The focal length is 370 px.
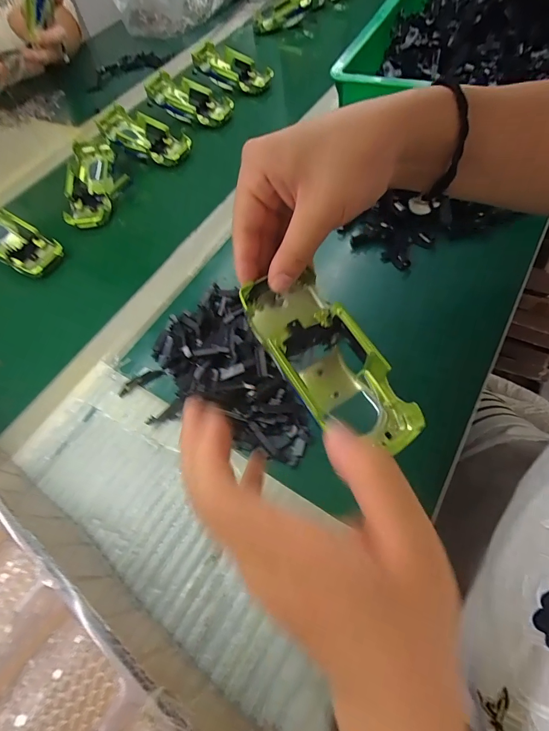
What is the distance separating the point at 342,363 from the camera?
0.249 metres

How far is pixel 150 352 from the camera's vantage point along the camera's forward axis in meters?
0.354

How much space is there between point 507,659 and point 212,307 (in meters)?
0.326

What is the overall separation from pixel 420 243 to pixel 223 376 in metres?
0.243

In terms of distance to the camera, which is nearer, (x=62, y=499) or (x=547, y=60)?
(x=62, y=499)

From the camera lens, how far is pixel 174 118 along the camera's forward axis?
0.579m

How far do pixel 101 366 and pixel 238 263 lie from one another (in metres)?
0.196

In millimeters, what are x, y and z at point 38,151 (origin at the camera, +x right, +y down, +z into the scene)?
(-383, -348, 604)

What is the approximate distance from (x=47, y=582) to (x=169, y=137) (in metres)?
0.561

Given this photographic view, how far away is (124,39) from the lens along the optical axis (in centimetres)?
78.3

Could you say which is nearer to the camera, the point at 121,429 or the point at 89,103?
the point at 121,429

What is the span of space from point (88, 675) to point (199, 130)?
0.638 metres

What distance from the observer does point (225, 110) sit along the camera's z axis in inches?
22.09

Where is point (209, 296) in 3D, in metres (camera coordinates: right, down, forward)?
(-0.067, -0.071, 0.380)

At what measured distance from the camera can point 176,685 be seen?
19.2cm

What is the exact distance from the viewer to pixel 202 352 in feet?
1.094

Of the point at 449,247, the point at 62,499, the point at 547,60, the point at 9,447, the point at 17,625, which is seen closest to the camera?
the point at 17,625

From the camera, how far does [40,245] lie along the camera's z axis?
1.495ft

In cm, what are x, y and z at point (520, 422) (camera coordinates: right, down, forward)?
(32.0, 7.4, 48.5)

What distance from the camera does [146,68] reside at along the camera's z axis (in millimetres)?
684

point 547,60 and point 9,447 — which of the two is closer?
point 9,447

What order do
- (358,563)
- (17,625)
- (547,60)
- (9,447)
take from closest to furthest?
1. (358,563)
2. (17,625)
3. (9,447)
4. (547,60)

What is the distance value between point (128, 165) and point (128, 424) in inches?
16.32
